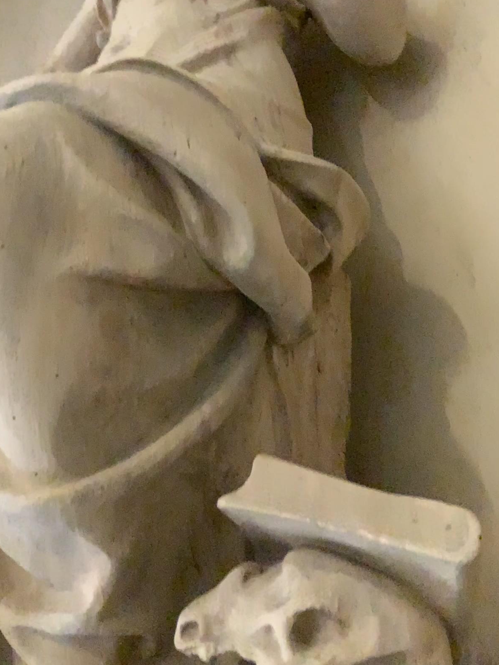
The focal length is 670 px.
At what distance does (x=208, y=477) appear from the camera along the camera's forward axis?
132 cm

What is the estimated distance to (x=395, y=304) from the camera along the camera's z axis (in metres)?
1.91

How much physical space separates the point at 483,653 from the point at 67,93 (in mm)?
1431

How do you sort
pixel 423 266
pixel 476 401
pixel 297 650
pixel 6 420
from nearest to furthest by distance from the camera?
pixel 297 650
pixel 6 420
pixel 476 401
pixel 423 266

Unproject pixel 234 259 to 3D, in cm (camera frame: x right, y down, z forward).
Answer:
(-3, -12, 114)

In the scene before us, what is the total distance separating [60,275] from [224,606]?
560 millimetres

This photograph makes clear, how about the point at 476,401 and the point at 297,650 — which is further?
the point at 476,401

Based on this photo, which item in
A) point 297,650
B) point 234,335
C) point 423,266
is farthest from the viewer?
point 423,266

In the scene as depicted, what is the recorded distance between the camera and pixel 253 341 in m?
1.32

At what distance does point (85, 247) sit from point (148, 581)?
0.57m

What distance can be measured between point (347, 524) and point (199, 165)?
607mm

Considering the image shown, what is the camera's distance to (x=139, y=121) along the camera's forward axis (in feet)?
3.51

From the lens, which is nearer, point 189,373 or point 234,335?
point 189,373

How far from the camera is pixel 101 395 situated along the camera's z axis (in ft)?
3.47

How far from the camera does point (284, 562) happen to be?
104cm

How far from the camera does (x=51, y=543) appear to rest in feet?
3.54

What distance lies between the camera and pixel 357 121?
7.16 ft

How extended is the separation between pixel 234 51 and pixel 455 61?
25.7 inches

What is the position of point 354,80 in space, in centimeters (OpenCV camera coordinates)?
(35, -85, 224)

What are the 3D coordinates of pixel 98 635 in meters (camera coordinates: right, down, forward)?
(-0.25, 0.50, 1.12)

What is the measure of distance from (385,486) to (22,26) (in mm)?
2579

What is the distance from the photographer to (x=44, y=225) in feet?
3.30

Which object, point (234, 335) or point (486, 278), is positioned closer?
point (234, 335)
